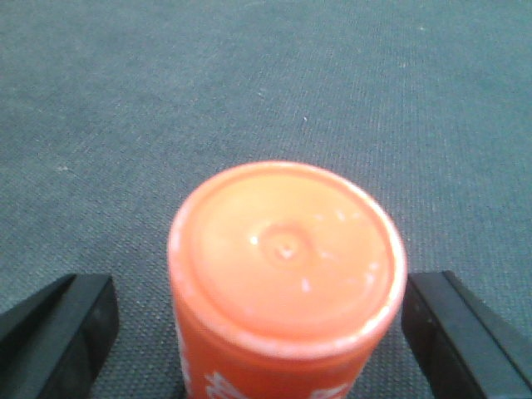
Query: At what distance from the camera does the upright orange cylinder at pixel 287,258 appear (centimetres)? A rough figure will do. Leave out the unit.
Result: 8
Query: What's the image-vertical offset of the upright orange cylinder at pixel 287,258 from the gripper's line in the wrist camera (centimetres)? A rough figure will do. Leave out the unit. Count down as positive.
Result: -3
